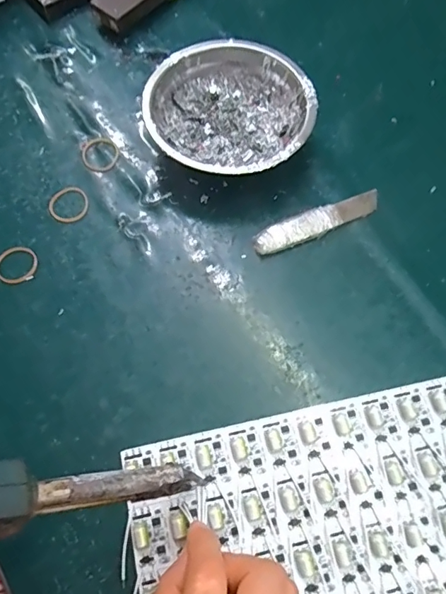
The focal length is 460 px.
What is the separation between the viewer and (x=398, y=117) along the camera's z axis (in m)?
0.394

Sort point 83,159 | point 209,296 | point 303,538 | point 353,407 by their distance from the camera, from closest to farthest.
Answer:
point 303,538 → point 353,407 → point 209,296 → point 83,159

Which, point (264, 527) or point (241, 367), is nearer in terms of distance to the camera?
point (264, 527)

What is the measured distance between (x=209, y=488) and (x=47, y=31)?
415 millimetres

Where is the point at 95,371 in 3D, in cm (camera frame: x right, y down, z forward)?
(-8.6, 5.0, 31.1)

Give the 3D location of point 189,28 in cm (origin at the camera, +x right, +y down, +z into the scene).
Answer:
(-3.1, -24.7, 42.8)

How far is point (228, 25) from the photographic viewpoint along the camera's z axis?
1.403 feet

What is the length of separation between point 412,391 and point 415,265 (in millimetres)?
94

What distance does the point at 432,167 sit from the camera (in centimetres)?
37.5

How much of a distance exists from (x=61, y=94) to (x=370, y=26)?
0.289m

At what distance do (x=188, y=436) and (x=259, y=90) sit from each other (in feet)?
0.926

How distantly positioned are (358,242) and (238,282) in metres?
0.096

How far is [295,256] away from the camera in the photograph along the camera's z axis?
1.127 feet

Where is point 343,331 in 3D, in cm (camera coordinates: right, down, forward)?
(8.4, 2.4, 32.5)

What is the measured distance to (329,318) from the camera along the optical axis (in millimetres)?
329

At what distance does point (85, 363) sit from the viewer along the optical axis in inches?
12.36

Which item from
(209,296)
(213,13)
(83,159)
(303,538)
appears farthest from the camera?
(213,13)

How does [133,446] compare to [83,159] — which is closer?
[133,446]

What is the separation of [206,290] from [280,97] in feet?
0.571

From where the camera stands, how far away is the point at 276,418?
0.300 metres

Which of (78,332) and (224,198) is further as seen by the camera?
(224,198)

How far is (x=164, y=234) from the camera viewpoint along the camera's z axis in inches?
13.81

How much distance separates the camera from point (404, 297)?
0.334 meters
